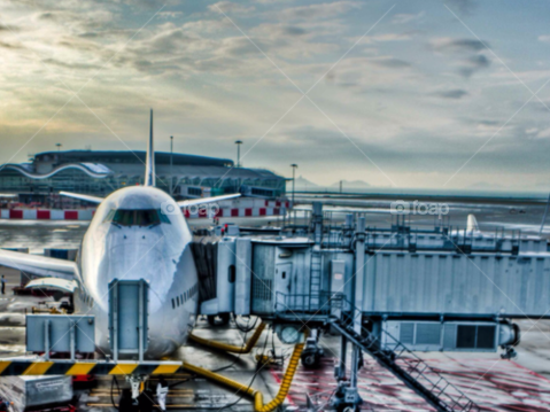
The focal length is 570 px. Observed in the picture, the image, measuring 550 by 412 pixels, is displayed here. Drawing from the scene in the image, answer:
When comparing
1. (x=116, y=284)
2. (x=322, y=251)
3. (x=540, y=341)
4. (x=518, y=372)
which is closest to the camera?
(x=116, y=284)

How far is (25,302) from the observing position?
41761mm

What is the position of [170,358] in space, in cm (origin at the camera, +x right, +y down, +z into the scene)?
(-534, 779, 2813)

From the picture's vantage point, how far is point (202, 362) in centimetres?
3030

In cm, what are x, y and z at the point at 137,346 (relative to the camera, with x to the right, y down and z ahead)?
(-492, 501, 1955)

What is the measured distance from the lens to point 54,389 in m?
21.7

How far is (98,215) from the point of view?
2402 cm

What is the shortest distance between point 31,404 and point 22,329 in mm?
14157

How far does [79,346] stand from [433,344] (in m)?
14.6

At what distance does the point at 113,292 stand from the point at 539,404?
20.1 meters

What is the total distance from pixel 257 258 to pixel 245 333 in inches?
443

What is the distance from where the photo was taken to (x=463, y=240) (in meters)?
26.4

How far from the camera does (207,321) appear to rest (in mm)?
39607

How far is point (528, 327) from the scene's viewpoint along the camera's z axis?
45.4 m

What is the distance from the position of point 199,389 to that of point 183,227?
783 cm

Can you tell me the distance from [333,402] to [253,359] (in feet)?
24.9

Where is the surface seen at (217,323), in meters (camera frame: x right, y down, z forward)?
(-4.10, 8.19, 39.19)

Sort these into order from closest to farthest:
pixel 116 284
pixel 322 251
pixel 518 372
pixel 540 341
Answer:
pixel 116 284
pixel 322 251
pixel 518 372
pixel 540 341

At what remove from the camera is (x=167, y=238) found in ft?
73.2

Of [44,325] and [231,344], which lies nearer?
[44,325]

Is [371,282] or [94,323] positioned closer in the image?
[94,323]

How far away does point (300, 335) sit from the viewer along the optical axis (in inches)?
974

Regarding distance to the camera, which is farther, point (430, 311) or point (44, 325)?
point (430, 311)
